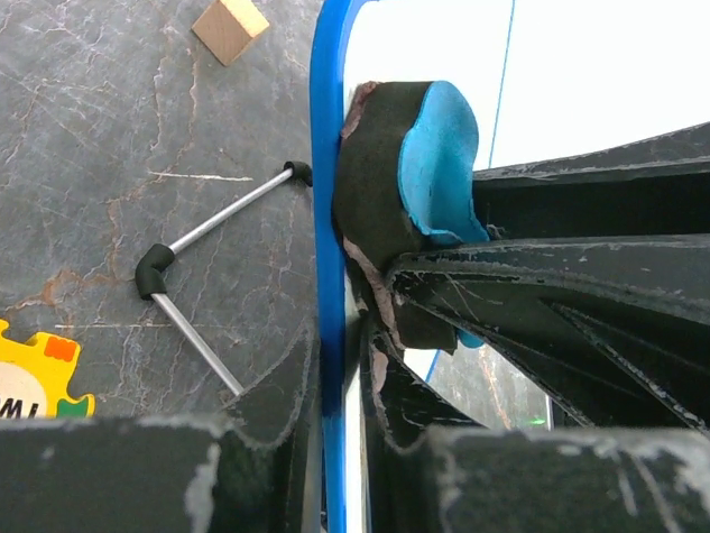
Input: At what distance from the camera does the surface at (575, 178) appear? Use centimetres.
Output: 9.6
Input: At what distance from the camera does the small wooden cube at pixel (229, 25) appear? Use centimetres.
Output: 28.9
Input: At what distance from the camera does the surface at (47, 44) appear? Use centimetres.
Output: 21.5
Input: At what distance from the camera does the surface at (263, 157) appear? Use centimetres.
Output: 30.2
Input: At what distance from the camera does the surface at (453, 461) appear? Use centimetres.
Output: 3.2
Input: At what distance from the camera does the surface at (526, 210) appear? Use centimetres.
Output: 10.6
